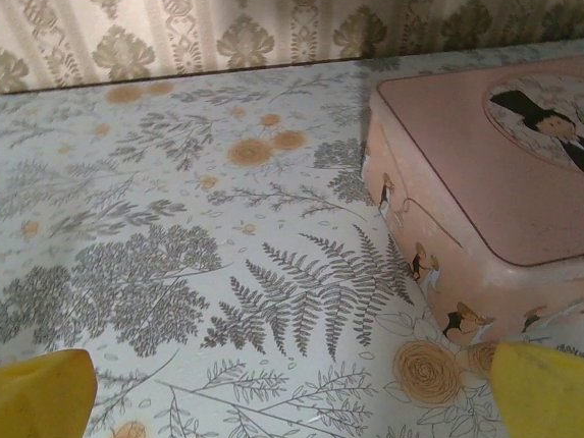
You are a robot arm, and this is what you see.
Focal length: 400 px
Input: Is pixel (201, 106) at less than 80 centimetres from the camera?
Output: Yes.
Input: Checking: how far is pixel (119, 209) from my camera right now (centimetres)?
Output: 32.7
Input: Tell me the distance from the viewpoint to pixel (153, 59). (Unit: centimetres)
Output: 46.4
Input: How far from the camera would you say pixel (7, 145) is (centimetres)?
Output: 38.4
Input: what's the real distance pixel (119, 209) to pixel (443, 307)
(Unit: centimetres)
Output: 25.9
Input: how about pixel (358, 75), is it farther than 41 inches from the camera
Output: No.
